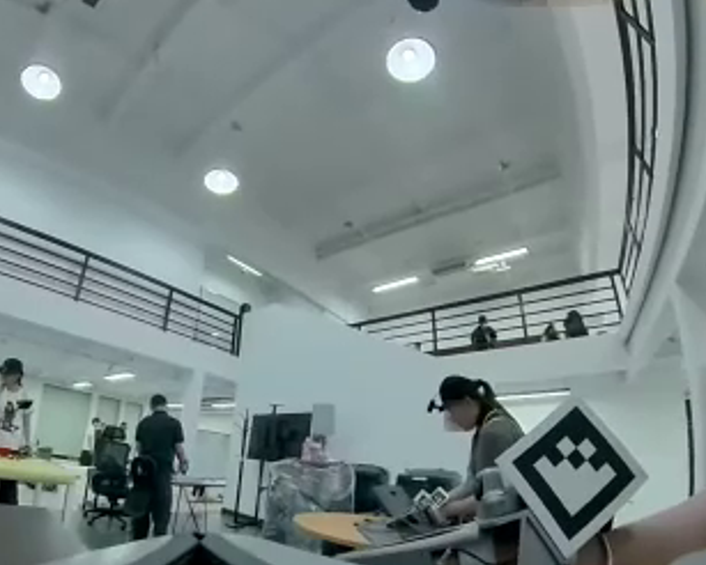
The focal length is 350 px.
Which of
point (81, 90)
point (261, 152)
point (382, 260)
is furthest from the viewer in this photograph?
point (382, 260)

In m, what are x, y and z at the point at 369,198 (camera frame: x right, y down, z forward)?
(0.334, -1.582, 7.037)

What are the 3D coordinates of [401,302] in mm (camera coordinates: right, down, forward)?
(1266, 496, 9708)

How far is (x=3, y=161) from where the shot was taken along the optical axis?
10.429 ft

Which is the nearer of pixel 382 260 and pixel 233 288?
pixel 233 288

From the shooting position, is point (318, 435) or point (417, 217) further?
point (417, 217)

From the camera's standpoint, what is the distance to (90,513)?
261.6cm

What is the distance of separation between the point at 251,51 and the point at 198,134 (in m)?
1.625

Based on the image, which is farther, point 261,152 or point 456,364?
point 261,152

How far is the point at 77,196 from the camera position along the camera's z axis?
4.115m

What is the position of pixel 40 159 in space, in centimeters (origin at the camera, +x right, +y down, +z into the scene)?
(-409.6, -207.9, 361.0)

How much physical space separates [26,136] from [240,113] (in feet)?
10.357

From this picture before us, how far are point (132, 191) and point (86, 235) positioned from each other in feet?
3.576

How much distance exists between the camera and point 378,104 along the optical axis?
17.564 ft

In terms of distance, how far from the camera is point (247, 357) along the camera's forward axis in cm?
550.0

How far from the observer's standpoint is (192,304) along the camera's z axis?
18.009ft

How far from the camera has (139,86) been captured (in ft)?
13.688

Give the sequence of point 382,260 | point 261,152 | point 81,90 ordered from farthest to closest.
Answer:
point 382,260, point 261,152, point 81,90

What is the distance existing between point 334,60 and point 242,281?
4670mm

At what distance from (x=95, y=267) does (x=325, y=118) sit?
411.6 centimetres

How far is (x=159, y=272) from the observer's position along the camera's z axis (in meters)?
5.111

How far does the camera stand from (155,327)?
15.084ft

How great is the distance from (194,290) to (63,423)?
17.014ft
